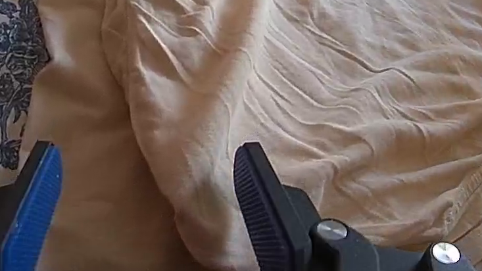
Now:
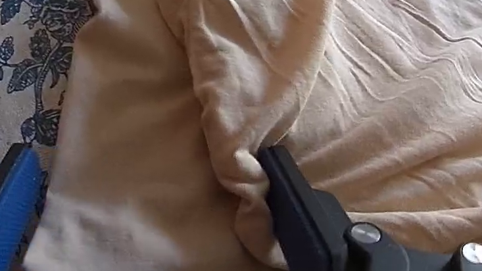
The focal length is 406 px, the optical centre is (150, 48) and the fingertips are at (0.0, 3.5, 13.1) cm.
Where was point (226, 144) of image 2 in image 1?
[161, 167]
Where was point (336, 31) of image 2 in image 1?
[261, 68]
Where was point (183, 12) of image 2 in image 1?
[122, 58]
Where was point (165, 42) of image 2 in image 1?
[108, 84]
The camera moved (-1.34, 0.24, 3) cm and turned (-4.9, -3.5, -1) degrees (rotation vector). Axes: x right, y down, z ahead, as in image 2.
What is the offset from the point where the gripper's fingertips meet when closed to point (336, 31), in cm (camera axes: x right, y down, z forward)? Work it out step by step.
In image 1: (261, 68)
Lens distortion: too large to triangulate
Estimated depth ≈ 15.3 cm
Right of the camera ≈ 7.6 cm
Down from the camera ≈ -0.7 cm
From the fingertips = (right, down, depth) - fingertips = (7.6, -0.7, 15.3) - (0.0, 3.5, 13.1) = (7.6, -4.2, 2.2) cm
Is that point where the fingertips would close? no
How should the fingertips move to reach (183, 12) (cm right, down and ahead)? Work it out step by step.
In image 1: (122, 58)
Lens distortion: small
Without the rotation = (122, 58) rotated by (4.9, 3.5, 1) degrees = (147, 23)
Shift in x = 147 - 183 = -36 px
Pixels from centre = 147 - 150 = -3 px
Depth = (focal length * move right - pixels from centre * move ahead) / shift = (406 * (-1.34) - (-3) * 3) / (-36) = (-544.04 - (-9)) / (-36) = -535.04 / (-36) = 14.9 cm
Right of the camera = (x - centre x) * depth / focal length = (183 - 150) * 14.9 / 406 = 1.2 cm
Down from the camera = (y - centre y) * depth / focal length = (12 - 48) * 14.9 / 406 = -1.3 cm
From the fingertips = (right, down, depth) - fingertips = (1.2, -1.3, 14.9) - (0.0, 3.5, 13.1) = (1.2, -4.8, 1.8) cm
Is that point where the fingertips would close? no
